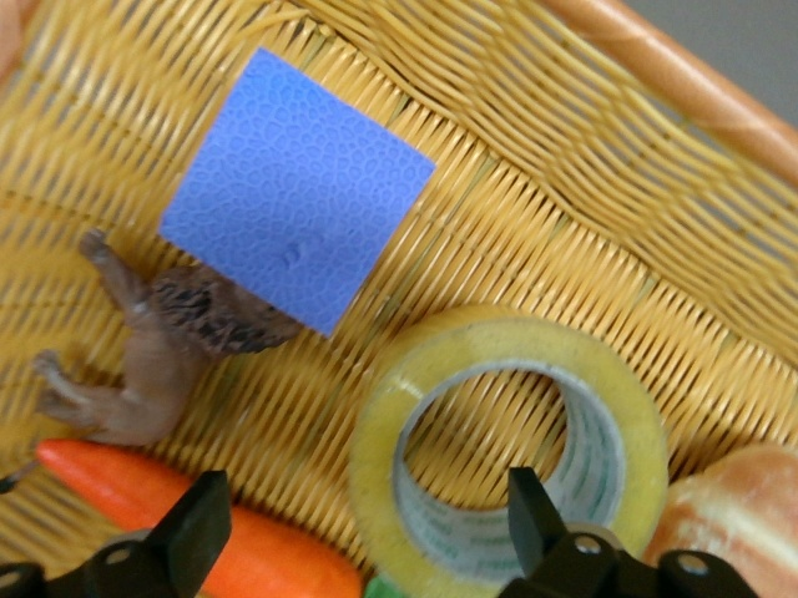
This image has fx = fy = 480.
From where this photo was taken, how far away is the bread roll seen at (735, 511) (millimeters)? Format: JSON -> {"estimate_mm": 181}
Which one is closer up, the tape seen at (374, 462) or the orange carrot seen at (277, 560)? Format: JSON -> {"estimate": "tape"}
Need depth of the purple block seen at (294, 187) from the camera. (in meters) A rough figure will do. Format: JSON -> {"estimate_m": 0.14}
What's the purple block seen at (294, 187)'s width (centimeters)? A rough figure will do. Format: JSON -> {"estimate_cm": 6}
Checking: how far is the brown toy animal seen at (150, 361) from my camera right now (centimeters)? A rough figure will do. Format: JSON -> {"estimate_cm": 18}
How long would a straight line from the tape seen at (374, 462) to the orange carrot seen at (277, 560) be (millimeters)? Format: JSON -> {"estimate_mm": 66}
